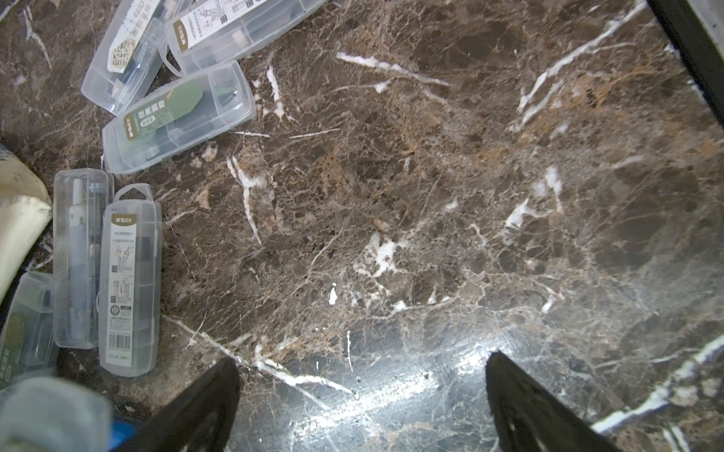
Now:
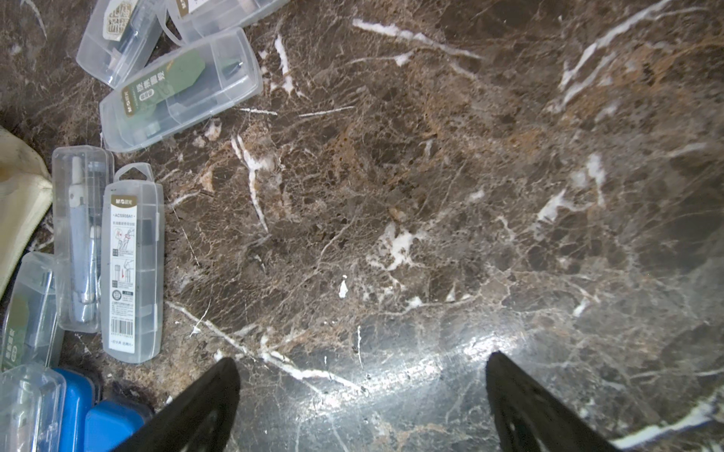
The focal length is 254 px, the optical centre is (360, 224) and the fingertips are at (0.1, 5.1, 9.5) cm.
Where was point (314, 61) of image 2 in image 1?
[303, 89]
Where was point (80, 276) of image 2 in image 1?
[78, 293]
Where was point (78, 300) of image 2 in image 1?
[76, 317]
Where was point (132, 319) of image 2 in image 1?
[130, 333]
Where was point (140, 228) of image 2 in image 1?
[139, 245]
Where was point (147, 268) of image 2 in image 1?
[145, 283]
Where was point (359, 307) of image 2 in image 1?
[348, 313]
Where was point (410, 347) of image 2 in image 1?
[396, 348]
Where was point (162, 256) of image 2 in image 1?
[159, 271]
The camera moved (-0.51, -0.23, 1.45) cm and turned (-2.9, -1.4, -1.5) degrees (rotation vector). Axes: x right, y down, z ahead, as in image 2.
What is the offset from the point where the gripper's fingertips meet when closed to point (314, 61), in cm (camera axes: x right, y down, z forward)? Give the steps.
Same point in image 1: (303, 89)
Lens distortion: small
With the camera's turn undone = (303, 89) rotated by (2.9, 1.4, 1.5) degrees = (312, 71)
Shift in y = 71 - 61 = 10 px
Pixels from centre = 71 - 224 = -153 px
Depth = (focal length * move down - pixels from centre * move ahead) / shift = (254 * (-0.23) - (-153) * 1.45) / 10 = (-58.42 - (-221.85)) / 10 = 163.43 / 10 = 16.3 cm
Right of the camera ~ -3.0 cm
Down from the camera ~ -9.8 cm
Offset = (right, down, depth) - fingertips = (-3.0, -9.8, 16.3) - (0.1, 5.1, 9.5) = (-3.1, -14.9, 6.8) cm
Between the fingers? no
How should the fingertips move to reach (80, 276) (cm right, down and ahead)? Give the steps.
Same point in image 1: (78, 293)
Lens distortion: small
With the camera's turn undone = (78, 293) rotated by (2.9, 1.4, 1.5) degrees = (93, 271)
Shift in x = 93 - 80 = 13 px
Pixels from centre = 93 - 360 = -267 px
Depth = (focal length * move right - pixels from centre * move ahead) / shift = (254 * (-0.51) - (-267) * 1.45) / 13 = (-129.54 - (-387.15)) / 13 = 257.61 / 13 = 19.8 cm
Right of the camera ~ -22.0 cm
Down from the camera ~ 3.8 cm
Offset = (right, down, depth) - fingertips = (-22.0, 3.8, 19.8) - (0.1, 5.1, 9.5) = (-22.1, -1.3, 10.3) cm
Between the fingers? no
